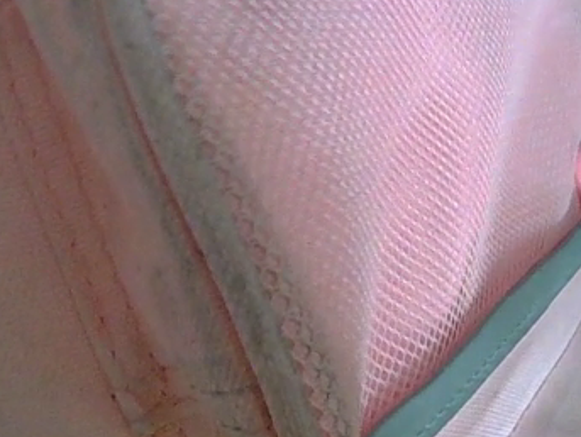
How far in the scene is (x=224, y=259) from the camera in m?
0.075

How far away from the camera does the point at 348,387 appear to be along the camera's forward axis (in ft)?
0.251

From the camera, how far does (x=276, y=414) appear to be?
0.074 metres

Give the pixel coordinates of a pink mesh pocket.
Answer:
[346, 121]

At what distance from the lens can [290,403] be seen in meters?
0.074

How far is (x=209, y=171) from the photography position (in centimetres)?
7.5

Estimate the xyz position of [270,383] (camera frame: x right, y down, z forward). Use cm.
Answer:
(-0.2, 1.9, 7.4)

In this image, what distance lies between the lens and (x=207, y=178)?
7.5cm

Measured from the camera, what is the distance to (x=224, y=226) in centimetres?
7.5

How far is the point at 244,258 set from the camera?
74mm
